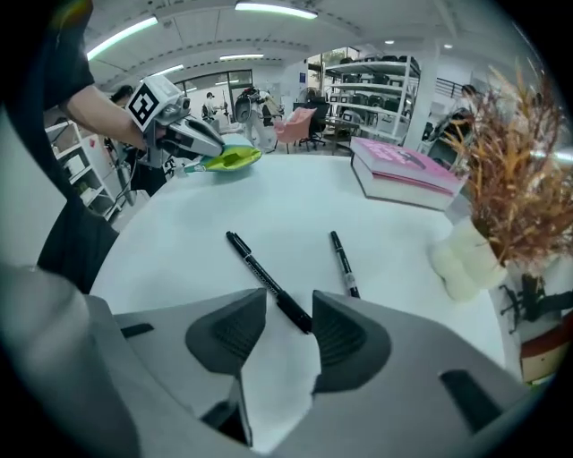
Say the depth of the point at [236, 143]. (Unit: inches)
around 9.3in
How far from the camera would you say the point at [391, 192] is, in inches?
around 8.5in
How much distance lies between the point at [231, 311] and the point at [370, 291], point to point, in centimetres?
around 13.3cm
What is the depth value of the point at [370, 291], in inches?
around 4.8in
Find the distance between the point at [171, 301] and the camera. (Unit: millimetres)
around 112mm
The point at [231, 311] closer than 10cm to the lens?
yes
